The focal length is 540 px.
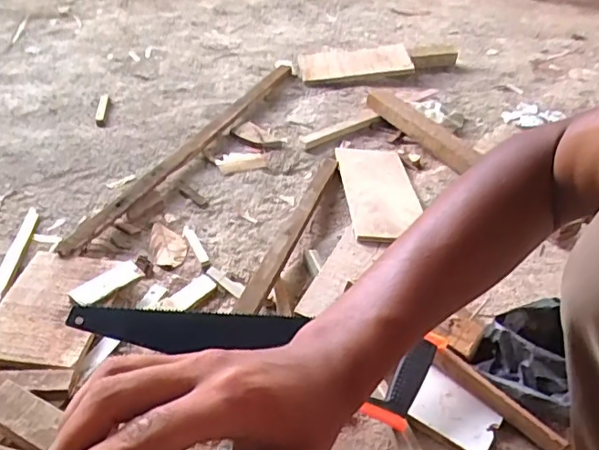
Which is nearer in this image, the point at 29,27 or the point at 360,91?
the point at 360,91

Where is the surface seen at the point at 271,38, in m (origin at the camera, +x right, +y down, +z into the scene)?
(-0.090, -0.593, 1.703)

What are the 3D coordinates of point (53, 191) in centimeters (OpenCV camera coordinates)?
(-46.4, -6.4, 101.9)

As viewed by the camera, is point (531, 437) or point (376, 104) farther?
point (376, 104)

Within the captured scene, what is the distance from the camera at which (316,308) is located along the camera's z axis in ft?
2.40

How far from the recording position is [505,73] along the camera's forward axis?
1508 mm

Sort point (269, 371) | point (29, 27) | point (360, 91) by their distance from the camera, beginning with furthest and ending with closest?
point (29, 27) > point (360, 91) > point (269, 371)

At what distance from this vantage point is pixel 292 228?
869 mm

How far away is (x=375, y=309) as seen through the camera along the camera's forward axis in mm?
314

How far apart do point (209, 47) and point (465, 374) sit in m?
1.24

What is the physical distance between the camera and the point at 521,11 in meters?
1.96

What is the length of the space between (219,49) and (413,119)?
67.9cm

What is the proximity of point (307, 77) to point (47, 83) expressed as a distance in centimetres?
66.8

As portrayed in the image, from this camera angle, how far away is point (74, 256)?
858mm

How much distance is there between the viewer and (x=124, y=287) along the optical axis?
793 millimetres

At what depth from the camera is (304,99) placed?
1.34m

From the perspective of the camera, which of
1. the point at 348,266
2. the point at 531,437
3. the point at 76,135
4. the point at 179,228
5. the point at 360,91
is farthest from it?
the point at 360,91

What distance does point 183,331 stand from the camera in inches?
25.37

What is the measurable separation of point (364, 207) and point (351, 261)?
0.14m

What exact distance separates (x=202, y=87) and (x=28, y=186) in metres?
0.54

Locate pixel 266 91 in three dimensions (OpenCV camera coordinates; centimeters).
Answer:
(-8.4, -34.2, 137.6)

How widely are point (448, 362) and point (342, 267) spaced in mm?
217

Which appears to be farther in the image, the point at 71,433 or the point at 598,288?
the point at 598,288
